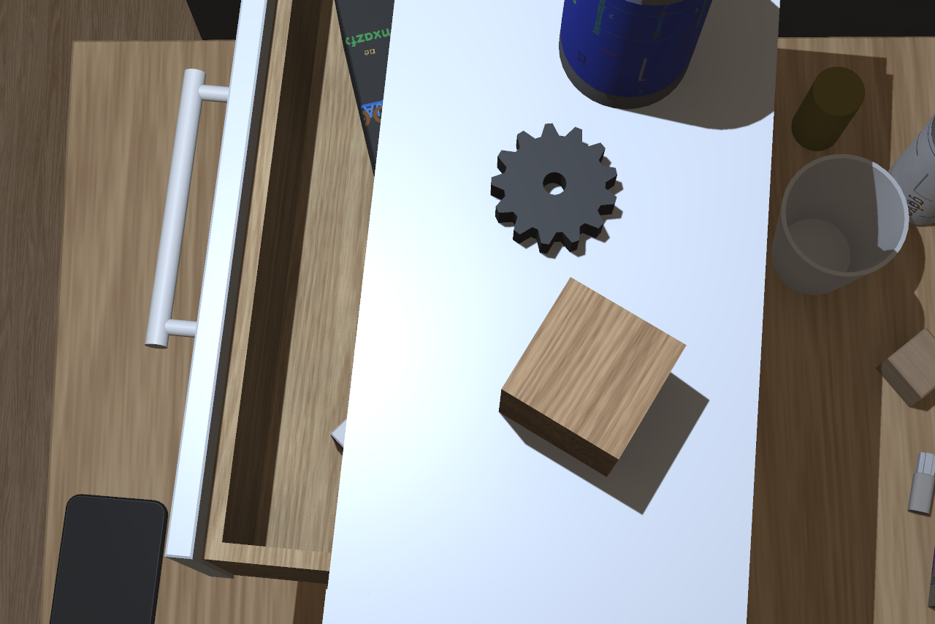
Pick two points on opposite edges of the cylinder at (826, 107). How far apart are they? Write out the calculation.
Physical size ≈ 3.5 cm
Endpoints: (806, 94), (848, 122)
Size in the image = √((848 - 806)² + (122 - 94)²) = 50 px
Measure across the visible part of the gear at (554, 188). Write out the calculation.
Physical size ≈ 5.1 cm
Endpoints: (491, 188), (608, 188)
Size in the image = 608 - 491 = 117 px
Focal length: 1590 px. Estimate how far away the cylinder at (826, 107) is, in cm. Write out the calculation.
Depth = focal length · physical size / size in the image = 1590 · 3.5 / 50 = 111.3 cm
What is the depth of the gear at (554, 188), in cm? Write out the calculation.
Depth = focal length · physical size / size in the image = 1590 · 5.1 / 117 = 69.3 cm
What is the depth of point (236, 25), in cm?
182.7
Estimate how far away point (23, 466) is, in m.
1.964
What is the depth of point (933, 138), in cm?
104.6
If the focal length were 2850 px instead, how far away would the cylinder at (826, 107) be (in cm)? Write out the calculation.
Depth = focal length · physical size / size in the image = 2850 · 3.5 / 50 = 199.5 cm
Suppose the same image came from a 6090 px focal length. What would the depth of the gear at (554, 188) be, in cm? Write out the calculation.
Depth = focal length · physical size / size in the image = 6090 · 5.1 / 117 = 265.5 cm
